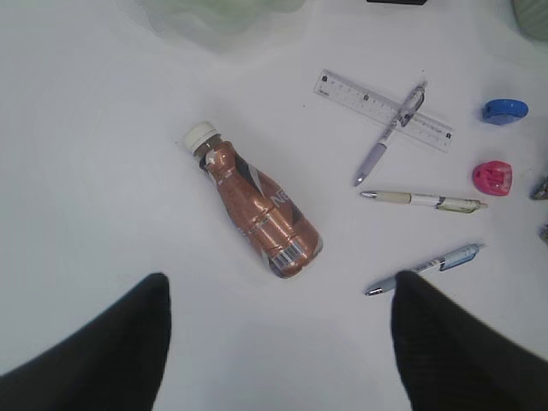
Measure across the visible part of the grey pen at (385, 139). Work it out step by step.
Physical size ≈ 14.6 cm
Opposite edges: (353, 184), (427, 84)
Size in the image = √((427 - 353)² + (184 - 84)²) = 124 px
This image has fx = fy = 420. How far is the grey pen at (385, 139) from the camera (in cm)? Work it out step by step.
Distance = focal length × physical size / size in the image = 420 × 14.6 / 124 = 49.5 cm
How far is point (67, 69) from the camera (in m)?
0.414
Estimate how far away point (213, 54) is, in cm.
44.3
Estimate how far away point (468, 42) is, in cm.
50.1
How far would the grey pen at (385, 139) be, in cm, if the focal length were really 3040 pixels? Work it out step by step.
Distance = focal length × physical size / size in the image = 3040 × 14.6 / 124 = 357.9 cm
